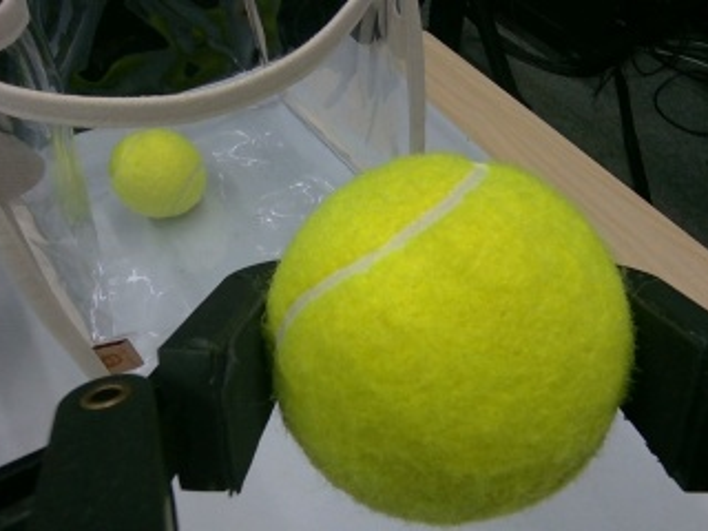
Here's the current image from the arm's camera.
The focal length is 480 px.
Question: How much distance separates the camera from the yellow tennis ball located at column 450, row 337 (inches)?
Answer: 2.5 in

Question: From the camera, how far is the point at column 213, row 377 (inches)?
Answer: 2.7 in

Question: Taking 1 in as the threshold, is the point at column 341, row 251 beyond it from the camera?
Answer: yes

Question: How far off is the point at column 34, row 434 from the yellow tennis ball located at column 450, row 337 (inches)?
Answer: 13.1 in

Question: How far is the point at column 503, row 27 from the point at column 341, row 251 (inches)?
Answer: 72.1 in

